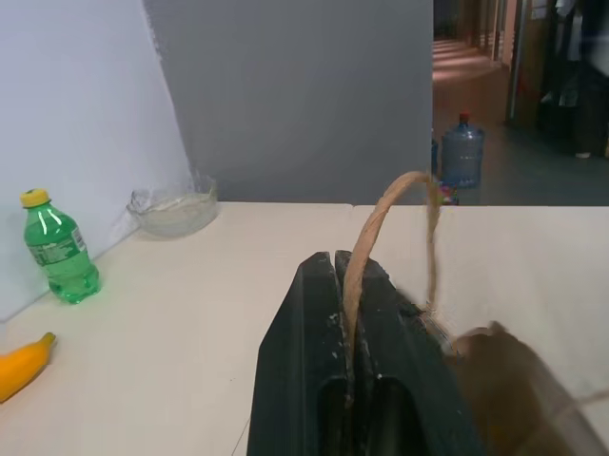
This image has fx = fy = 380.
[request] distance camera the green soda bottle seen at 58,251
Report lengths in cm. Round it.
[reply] Around 49 cm.
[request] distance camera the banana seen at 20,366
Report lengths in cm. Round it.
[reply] Around 39 cm.
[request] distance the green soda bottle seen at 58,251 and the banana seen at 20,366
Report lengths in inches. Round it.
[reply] Around 6 in.
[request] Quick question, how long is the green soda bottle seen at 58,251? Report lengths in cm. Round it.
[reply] Around 16 cm.
